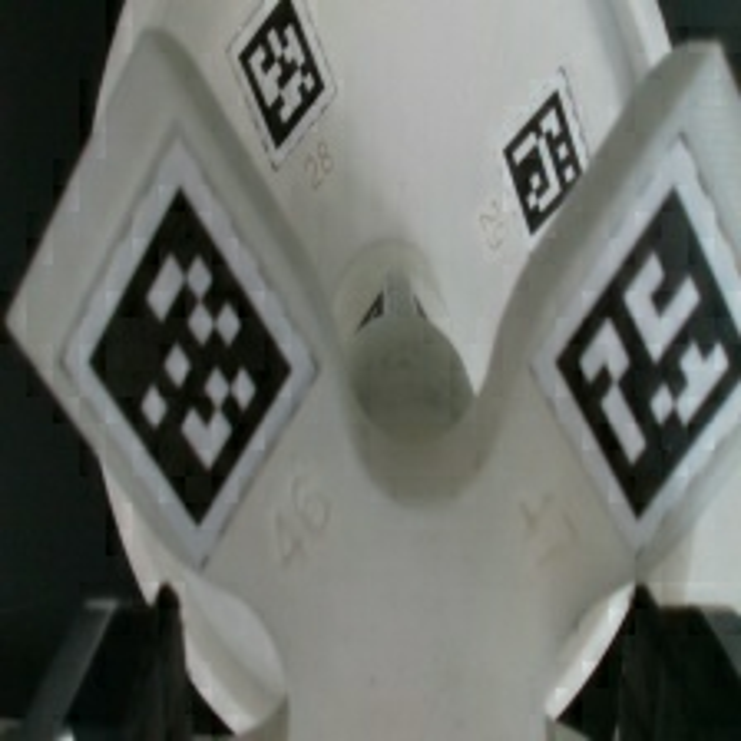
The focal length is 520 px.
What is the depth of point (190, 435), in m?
0.07
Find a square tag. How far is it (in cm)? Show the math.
Position in the image: (282, 67)
Opposite edges: (245, 96), (325, 65)
Apparent size = √((325 - 245)² + (96 - 65)²) = 86 px
Physical size ≈ 2.7 cm
Distance from the camera = focal length · physical size / apparent size = 520 · 2.7 / 86 = 16.3 cm
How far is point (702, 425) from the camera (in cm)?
7.5
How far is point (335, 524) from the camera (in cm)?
7.9
